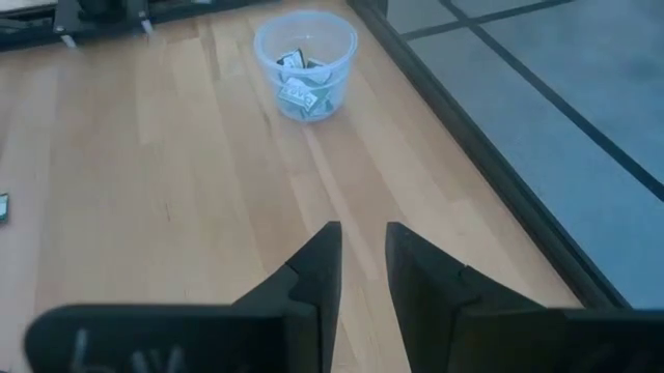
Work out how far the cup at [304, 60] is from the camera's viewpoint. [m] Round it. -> About 0.41 m.
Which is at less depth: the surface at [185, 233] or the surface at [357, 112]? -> The surface at [185, 233].
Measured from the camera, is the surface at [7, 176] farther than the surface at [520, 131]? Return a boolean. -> False
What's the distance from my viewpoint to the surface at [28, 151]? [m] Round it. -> About 0.37 m.
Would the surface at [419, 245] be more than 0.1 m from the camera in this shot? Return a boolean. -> False
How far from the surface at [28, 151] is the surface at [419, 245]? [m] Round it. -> About 0.46 m.
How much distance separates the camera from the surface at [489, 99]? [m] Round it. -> About 1.62 m.
